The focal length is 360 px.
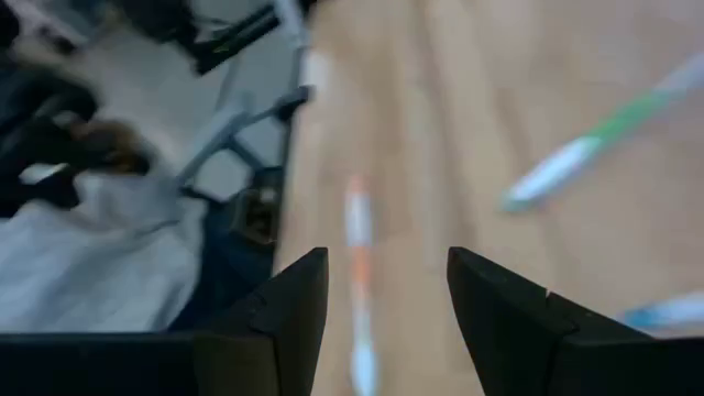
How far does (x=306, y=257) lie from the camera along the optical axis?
9.6 centimetres

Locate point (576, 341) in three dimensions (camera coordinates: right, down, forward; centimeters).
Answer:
(3.5, 2.2, 5.5)

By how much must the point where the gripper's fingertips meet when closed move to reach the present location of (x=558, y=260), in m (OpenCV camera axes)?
(0.111, 0.017, 0.102)

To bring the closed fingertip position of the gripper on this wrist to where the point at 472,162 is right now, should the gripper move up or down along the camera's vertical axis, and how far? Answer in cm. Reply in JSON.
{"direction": "up", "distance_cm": 4.8}

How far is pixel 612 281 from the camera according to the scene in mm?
192

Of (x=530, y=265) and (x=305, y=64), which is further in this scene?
(x=305, y=64)

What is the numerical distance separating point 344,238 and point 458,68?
191 millimetres

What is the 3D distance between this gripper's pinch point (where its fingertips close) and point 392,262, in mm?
164

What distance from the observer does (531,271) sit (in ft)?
0.708

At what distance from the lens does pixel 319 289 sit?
0.089 meters

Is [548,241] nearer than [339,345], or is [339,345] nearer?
[548,241]

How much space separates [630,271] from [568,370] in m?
0.177

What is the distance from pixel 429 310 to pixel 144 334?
220mm

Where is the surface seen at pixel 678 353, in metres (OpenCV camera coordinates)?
(0.036, 0.017, 0.039)

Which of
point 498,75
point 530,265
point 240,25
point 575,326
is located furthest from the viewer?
point 240,25

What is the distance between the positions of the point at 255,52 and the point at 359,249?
0.478m

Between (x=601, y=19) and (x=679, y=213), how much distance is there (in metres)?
0.174

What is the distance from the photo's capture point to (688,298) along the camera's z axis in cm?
17.3

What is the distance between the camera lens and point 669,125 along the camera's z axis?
0.705ft

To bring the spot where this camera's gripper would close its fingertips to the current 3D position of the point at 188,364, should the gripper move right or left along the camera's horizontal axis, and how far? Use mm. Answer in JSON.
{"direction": "left", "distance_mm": 27}

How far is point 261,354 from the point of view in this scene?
0.053 meters

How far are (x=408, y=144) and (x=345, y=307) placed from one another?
0.150m

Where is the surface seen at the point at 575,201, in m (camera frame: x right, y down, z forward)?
(0.139, 0.001, 0.222)

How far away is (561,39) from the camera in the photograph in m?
0.289

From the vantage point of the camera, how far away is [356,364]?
0.243 m

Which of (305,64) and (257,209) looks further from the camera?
(305,64)

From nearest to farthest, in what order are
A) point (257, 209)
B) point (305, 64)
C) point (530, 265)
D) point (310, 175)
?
point (530, 265) < point (257, 209) < point (310, 175) < point (305, 64)
